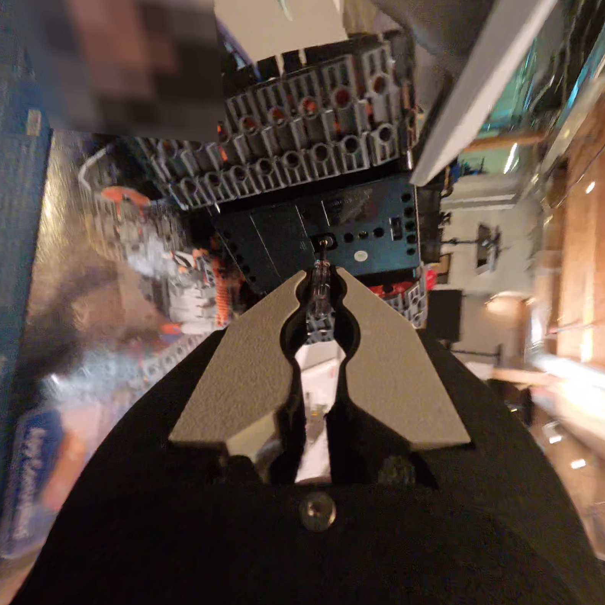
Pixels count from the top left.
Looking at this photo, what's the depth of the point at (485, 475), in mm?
About 56 mm

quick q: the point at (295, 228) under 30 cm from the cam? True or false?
True

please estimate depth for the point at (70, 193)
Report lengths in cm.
About 12.9 cm

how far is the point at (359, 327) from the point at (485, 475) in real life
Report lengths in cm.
About 4.8 cm

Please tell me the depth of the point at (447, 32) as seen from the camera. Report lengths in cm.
About 10.2 cm

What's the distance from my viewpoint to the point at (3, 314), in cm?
About 12.0 cm

